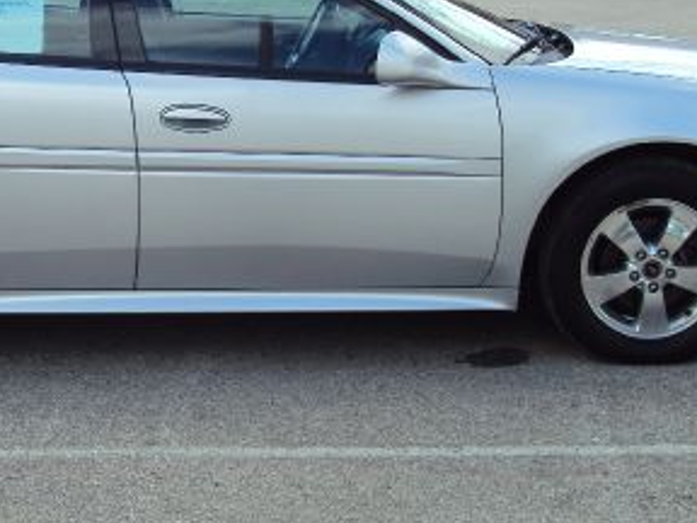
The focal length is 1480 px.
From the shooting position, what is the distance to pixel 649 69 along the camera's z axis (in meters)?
5.34

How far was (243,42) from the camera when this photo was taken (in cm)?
509

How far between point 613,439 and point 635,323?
73 centimetres

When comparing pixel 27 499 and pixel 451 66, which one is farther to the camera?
pixel 451 66

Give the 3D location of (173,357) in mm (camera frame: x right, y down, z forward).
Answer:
(-646, 353, 5456)

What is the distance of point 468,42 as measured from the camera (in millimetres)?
5248

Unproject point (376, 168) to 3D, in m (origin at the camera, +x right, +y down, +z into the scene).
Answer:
(0.09, -0.31, 5.02)

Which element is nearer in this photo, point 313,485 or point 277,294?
point 313,485

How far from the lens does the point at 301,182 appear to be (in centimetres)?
500

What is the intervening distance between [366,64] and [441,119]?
0.33 metres

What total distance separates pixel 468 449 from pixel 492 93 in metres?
1.25

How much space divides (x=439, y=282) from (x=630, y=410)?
0.77m

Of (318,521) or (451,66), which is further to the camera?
(451,66)

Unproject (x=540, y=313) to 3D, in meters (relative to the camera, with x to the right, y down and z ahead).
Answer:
(0.75, 0.20, 5.96)

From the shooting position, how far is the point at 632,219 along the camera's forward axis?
5215mm

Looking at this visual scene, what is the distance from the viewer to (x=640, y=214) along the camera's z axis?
17.1ft

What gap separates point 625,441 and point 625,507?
0.50 meters

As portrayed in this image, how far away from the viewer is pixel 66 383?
5145 mm

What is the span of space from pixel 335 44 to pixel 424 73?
0.34 metres

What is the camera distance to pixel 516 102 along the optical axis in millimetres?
5083

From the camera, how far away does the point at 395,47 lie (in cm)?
499
